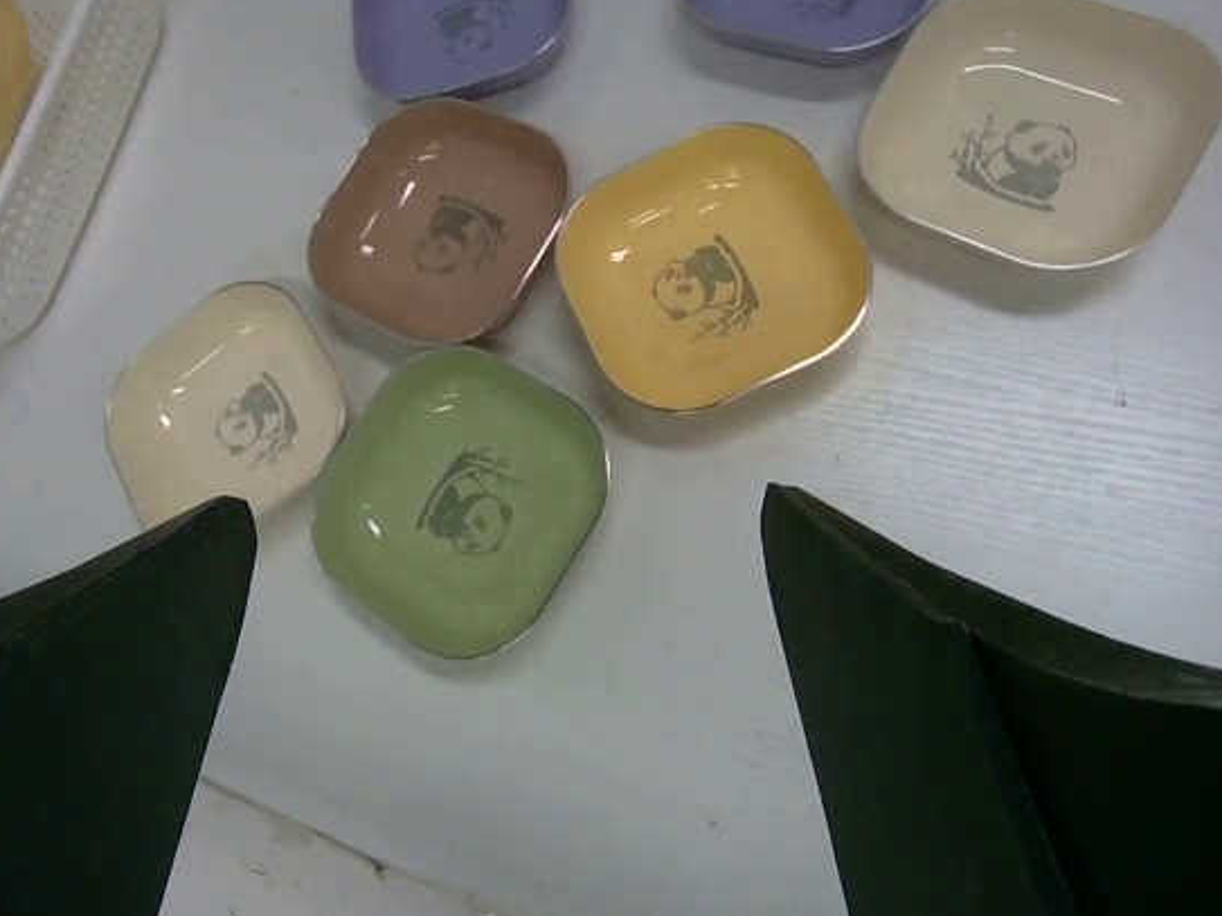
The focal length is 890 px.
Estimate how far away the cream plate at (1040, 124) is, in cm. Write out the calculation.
True size ≈ 14.2 cm
Edges: (896, 64), (1186, 180)
Size in pixels = √((1186 − 896)² + (180 − 64)²) = 312 px
Distance from the camera = focal length × true size ÷ size in pixels = 890 × 14.2 ÷ 312 = 40.5 cm
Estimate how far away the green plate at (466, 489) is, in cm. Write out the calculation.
True size ≈ 14.3 cm
Edges: (385, 618), (532, 378)
Size in pixels = √((532 − 385)² + (618 − 378)²) = 281 px
Distance from the camera = focal length × true size ÷ size in pixels = 890 × 14.3 ÷ 281 = 45.3 cm
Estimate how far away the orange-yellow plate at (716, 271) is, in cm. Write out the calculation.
True size ≈ 14.0 cm
Edges: (586, 331), (837, 205)
Size in pixels = √((837 − 586)² + (331 − 205)²) = 281 px
Distance from the camera = focal length × true size ÷ size in pixels = 890 × 14.0 ÷ 281 = 44.3 cm
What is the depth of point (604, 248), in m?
0.484
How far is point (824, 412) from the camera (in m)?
0.440
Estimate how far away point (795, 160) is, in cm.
45.4
